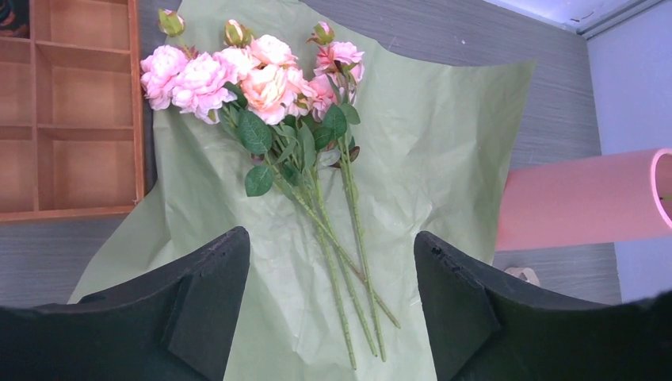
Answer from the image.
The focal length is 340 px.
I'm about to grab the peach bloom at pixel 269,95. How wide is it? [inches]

1.9 in

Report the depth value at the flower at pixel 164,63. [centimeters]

36.6 cm

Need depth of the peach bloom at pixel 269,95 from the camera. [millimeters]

381 mm

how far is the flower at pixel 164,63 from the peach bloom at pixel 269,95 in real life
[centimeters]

11.6 cm

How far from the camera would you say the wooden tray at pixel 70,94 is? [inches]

14.6 in

